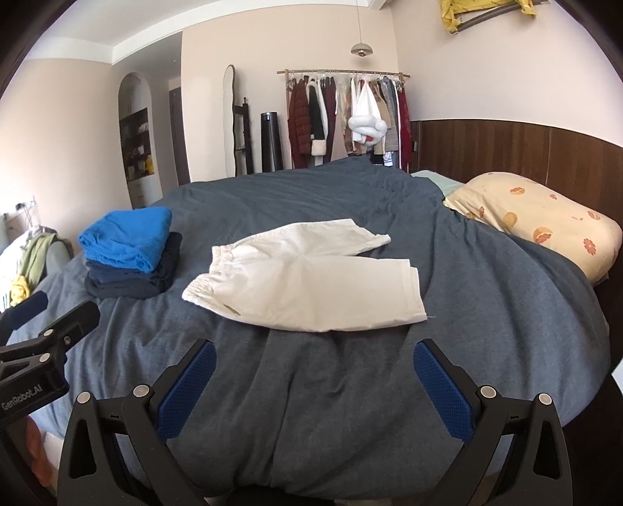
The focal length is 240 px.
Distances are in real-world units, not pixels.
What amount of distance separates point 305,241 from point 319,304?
221 mm

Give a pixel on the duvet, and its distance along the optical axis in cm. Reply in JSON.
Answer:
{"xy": [350, 389], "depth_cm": 22.5}

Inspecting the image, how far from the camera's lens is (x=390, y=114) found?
139.8 cm

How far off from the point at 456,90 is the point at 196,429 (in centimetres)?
163.9

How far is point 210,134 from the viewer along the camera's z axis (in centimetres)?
177.5

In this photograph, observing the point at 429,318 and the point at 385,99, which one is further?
the point at 385,99

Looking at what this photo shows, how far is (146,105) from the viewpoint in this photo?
2239 millimetres

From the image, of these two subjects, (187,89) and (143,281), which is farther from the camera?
(187,89)

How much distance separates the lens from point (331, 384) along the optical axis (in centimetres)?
23.4

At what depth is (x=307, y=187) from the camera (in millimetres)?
1103

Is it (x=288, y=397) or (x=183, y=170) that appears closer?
(x=288, y=397)

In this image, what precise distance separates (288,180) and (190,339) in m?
1.147

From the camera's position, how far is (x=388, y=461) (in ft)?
0.510

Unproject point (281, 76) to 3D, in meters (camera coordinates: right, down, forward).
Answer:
(-0.266, -1.578, 1.510)

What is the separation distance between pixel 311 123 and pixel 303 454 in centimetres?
176.0

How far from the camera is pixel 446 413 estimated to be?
2.71 inches

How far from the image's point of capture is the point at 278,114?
5.599 feet

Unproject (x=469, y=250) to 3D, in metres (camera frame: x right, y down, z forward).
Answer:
(0.354, -0.041, 0.465)
